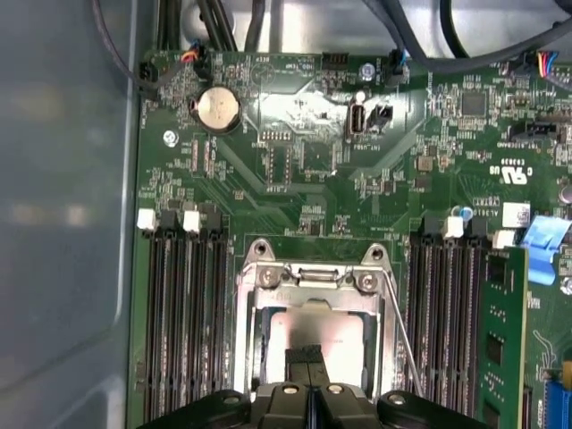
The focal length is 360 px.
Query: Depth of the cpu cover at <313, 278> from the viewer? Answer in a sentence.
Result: From the viewpoint of this photo, the cpu cover at <313, 278> is 16.5 cm away.
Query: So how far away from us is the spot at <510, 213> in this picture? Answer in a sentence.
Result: From where the picture was taken, the spot at <510, 213> is about 16.8 cm away.
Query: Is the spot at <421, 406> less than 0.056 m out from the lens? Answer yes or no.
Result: no
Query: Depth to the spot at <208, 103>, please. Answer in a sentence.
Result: The spot at <208, 103> has a depth from the camera of 16.7 cm.
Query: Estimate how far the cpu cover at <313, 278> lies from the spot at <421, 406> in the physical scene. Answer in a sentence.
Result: Going straight from the spot at <421, 406> to the cpu cover at <313, 278> covers 7.4 cm.
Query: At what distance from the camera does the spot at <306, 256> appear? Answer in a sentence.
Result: The spot at <306, 256> lies at roughly 17.1 cm from the camera.
